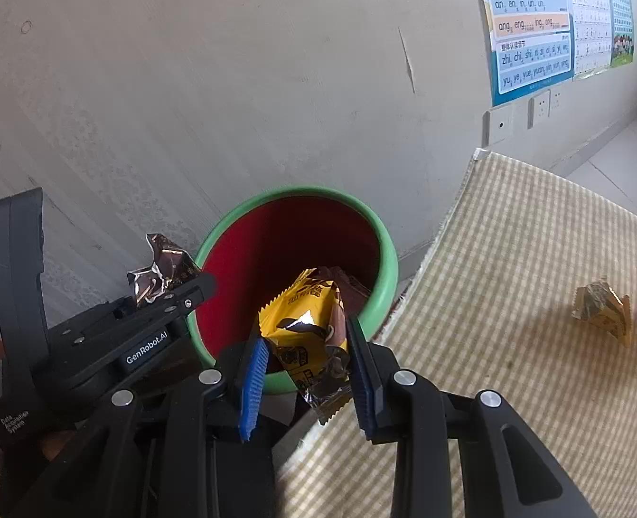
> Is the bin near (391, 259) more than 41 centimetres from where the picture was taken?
no
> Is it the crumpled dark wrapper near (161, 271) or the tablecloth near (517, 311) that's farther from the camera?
the tablecloth
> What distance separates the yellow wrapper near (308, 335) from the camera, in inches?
3.9 inches
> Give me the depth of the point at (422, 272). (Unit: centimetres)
27.0 centimetres
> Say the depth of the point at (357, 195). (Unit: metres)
0.522 metres
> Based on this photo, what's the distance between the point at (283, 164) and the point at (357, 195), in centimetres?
15.8 centimetres
